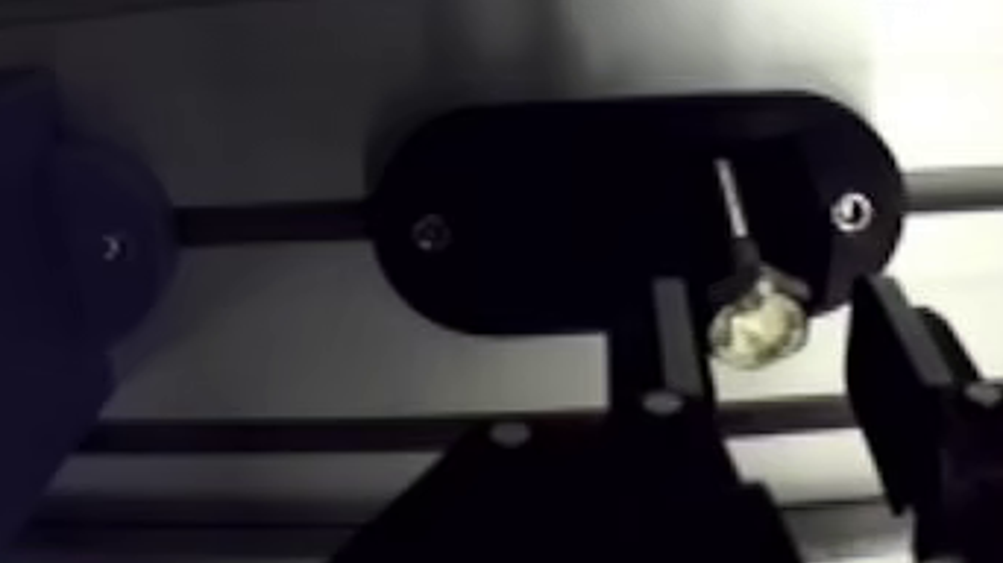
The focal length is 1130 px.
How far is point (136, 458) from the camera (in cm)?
24.5
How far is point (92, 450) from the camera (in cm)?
24.6
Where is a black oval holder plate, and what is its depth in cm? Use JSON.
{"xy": [546, 200], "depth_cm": 21.0}
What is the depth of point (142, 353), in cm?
23.4
